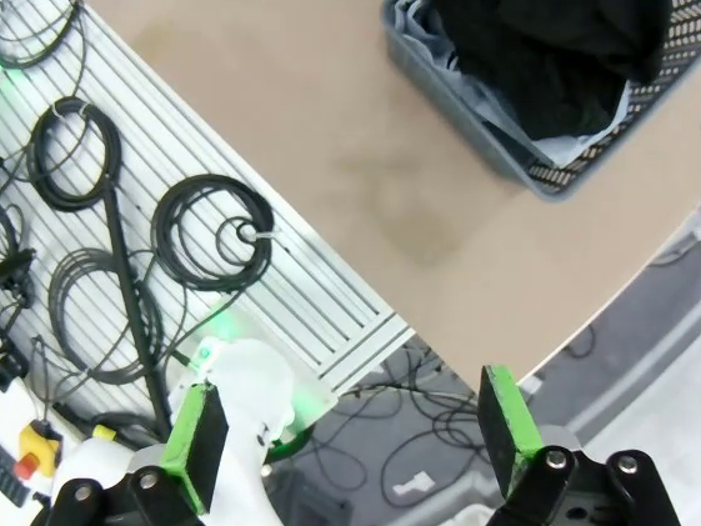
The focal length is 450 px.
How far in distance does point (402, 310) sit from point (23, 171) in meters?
0.657

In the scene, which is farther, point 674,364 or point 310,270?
point 674,364

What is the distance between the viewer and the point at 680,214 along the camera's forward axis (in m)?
0.467

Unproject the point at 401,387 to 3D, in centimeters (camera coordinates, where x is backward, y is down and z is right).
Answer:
(-148.8, 41.9, 17.2)

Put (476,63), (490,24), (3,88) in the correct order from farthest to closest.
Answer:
(3,88) → (476,63) → (490,24)

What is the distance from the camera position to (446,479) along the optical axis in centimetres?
157.9

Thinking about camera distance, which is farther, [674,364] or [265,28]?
[674,364]

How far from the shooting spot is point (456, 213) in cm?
48.1

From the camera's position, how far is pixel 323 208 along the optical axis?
48.4 centimetres

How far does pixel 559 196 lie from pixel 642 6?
178 mm

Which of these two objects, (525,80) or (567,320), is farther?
(567,320)

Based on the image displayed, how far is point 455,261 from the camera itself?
1.614 ft

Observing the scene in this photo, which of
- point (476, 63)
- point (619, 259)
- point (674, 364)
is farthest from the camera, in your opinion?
point (674, 364)

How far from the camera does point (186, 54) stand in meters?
0.449

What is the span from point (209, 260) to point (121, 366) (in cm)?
25.5

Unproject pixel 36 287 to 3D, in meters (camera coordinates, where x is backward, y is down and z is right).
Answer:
(-0.664, 0.037, -0.549)

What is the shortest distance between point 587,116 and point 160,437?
0.775 metres

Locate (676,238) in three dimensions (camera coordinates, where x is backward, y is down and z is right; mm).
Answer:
(-1331, -104, 1160)

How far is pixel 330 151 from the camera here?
0.471 metres

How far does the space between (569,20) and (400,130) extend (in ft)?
0.808

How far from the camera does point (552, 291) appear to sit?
495 millimetres

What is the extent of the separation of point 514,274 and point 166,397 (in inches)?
21.75

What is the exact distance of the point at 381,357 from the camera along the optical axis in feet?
2.203
